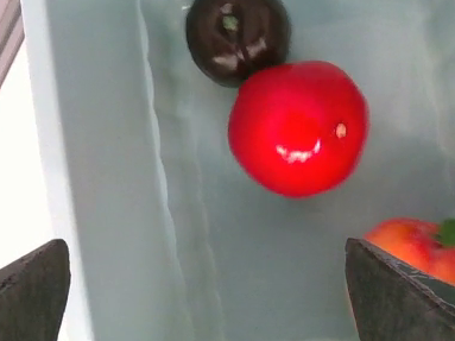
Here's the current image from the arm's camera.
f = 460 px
If this image were rotated a full 360 degrees, on which side of the red apple seen at (296, 127) would the orange peach seen at (429, 254) be, right or left? Answer in JSON.
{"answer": "right"}

To reach the red apple seen at (296, 127) from the image centre, should the gripper move towards or away from the image's right edge? Answer in JSON.
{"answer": "towards"}

In pixel coordinates with the origin at the top-left and y increasing downward, which has the larger y value: the orange peach seen at (429, 254) or the red apple seen at (296, 127)? Answer in JSON.
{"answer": "the orange peach"}

Suppose two grippers wait at opposite side edges of the image. Which one, left or right, has the longer reach to the orange peach seen at (429, 254)? Answer in JSON.
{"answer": "left"}

